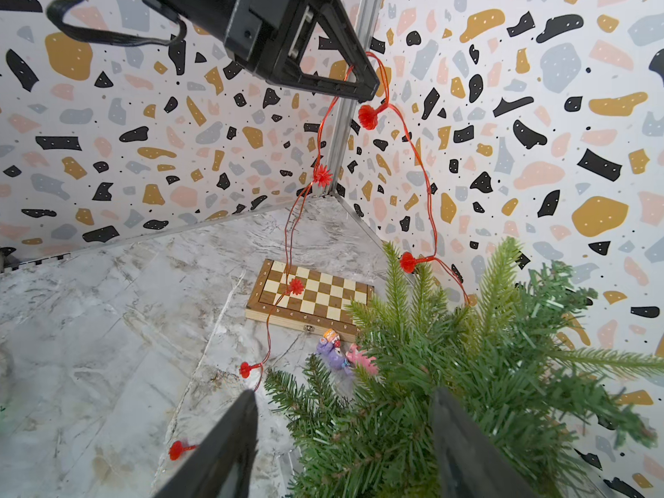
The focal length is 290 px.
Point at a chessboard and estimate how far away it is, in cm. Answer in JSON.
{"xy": [315, 311], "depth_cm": 54.6}
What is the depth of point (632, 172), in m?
0.400
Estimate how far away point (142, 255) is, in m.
0.572
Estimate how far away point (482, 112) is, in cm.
53.2
